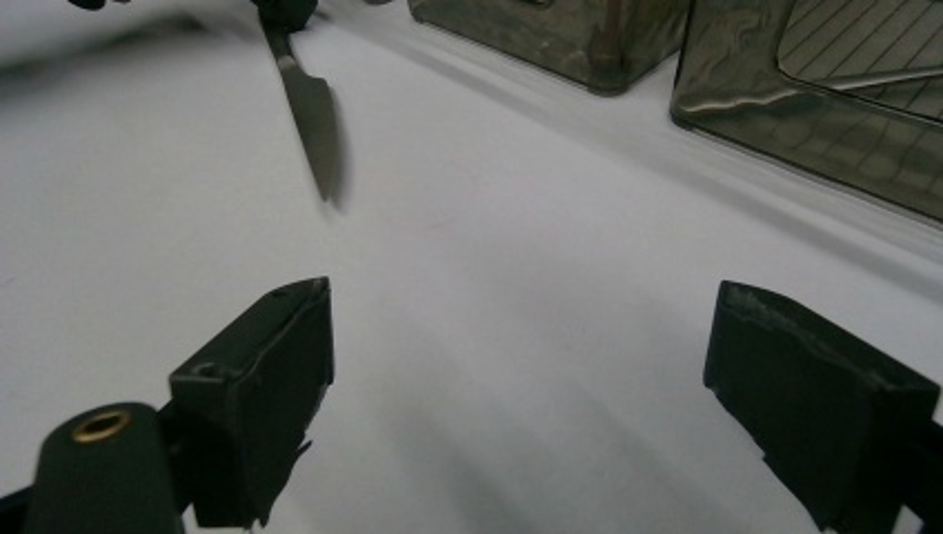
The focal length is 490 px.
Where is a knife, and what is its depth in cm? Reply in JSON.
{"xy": [305, 87], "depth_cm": 24.1}
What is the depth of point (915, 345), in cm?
12.4
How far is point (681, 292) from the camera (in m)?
0.144
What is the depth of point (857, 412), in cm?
6.2
